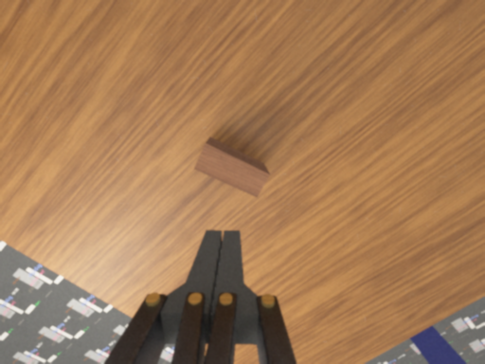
[request] If I wanted my jaws lined up with pixel (406, 13), how far would I slide sideways?
[reply] Around 0.211 m to the right.
[request] Relative to where the hand is now, is pixel (353, 103) left or right?
[reply] For pixel (353, 103), it's right.
[request] What left-right shift would put the TCP in line with pixel (408, 165)?
[reply] Looks like 0.268 m to the right.
[request] Give the two-axis move, ignoring depth, that centers the gripper on the block.
[reply] Move 0.000 m to the right and 0.010 m up to align with the block.
[request] How far should I advance the hand so its fingertips are level with the block?
[reply] 0.137 m along the approach axis.
[request] What's the along-axis gap between the gripper tips and pixel (406, 13)?
[reply] Approx. 0.195 m.
